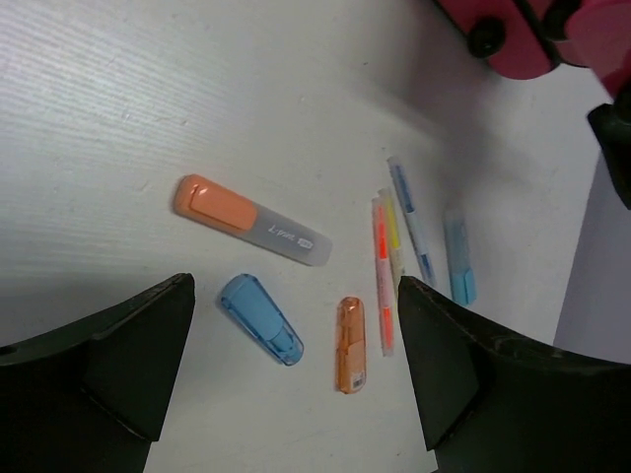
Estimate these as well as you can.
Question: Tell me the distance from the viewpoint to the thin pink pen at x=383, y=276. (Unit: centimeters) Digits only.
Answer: 33.8

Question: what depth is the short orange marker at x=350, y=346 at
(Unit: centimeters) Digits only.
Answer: 32.0

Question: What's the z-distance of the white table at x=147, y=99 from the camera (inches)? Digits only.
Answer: 8.0

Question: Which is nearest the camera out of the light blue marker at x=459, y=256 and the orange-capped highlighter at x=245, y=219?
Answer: orange-capped highlighter

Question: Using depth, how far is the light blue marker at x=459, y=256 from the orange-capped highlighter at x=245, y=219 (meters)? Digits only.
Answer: 0.259

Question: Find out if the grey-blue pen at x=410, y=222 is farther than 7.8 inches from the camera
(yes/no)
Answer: Yes.

